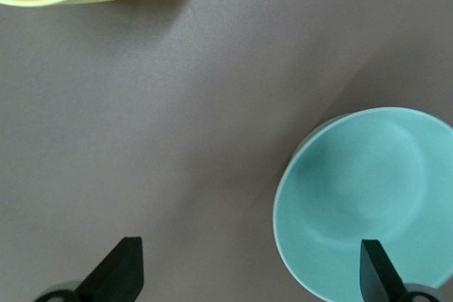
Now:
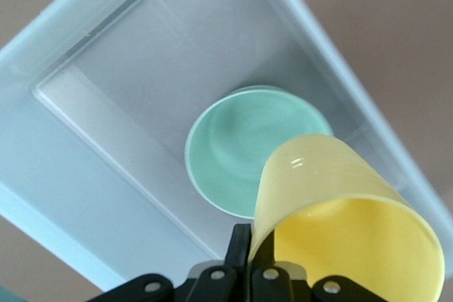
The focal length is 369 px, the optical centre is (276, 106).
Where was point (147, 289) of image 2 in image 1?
on the gripper
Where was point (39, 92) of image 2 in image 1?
out of view
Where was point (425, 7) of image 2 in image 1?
[71, 255]
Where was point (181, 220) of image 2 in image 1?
out of view
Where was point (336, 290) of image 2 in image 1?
on the gripper
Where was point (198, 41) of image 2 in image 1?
out of view
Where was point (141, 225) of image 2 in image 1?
out of view
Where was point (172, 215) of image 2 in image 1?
out of view
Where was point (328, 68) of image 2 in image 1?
out of view
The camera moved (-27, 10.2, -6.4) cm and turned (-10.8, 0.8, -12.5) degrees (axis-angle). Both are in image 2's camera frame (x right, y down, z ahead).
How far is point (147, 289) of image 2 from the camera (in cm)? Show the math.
In image 1: it moves with the camera, so can't triangulate
Estimated depth ≈ 10.7 cm
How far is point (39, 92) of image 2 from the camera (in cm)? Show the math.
In image 1: out of view, so can't triangulate
Estimated depth ≈ 31.8 cm
